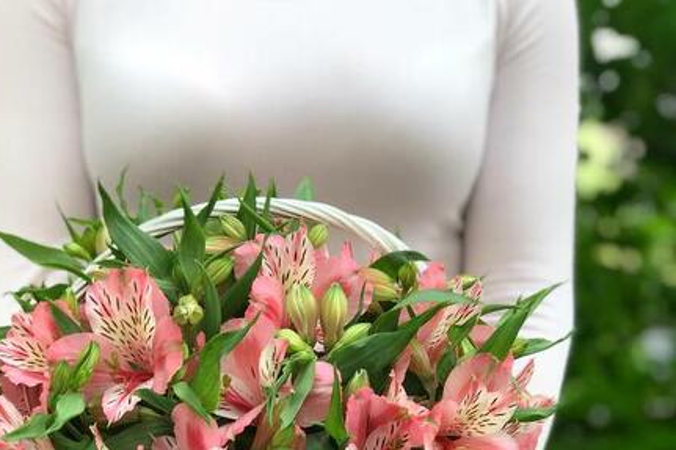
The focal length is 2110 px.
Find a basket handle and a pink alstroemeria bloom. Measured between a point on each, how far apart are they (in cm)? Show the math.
Basket handle: pixel (290, 210), depth ≈ 102.8 cm
Pink alstroemeria bloom: pixel (126, 339), depth ≈ 97.0 cm
Difference across the image ≈ 10.0 cm
Depth difference = 102.8 - 97.0 = 5.8 cm
Distance = sqrt(difference across the image^2 + depth difference^2) = sqrt(10.0^2 + 5.8^2) = 11.6 cm
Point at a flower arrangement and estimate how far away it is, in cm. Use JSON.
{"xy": [240, 388], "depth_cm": 96.0}
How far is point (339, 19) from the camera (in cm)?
122.2
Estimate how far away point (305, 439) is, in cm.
96.1
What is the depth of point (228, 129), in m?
1.204
